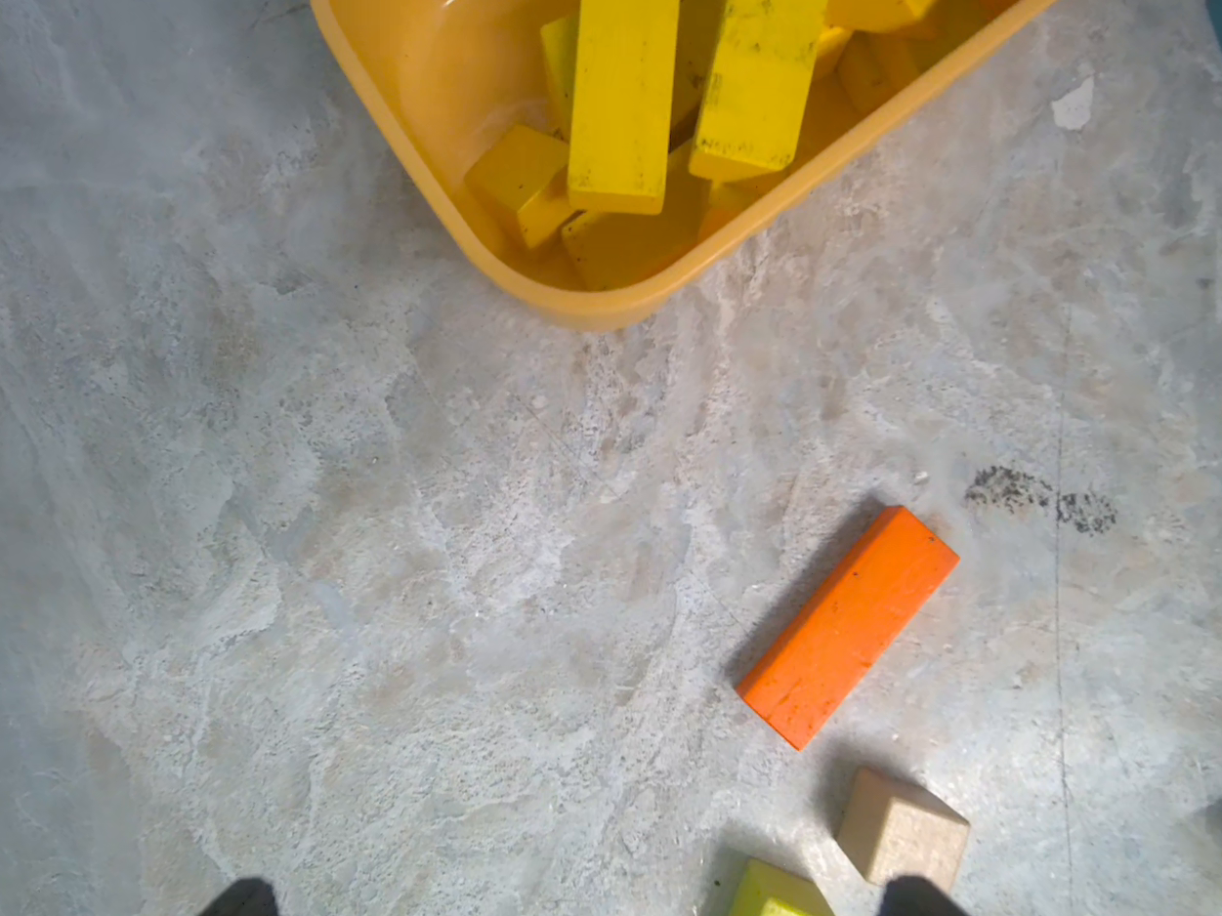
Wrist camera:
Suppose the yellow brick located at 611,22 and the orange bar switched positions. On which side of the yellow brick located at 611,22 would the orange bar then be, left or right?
left
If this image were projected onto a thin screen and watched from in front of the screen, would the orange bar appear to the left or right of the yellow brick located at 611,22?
right
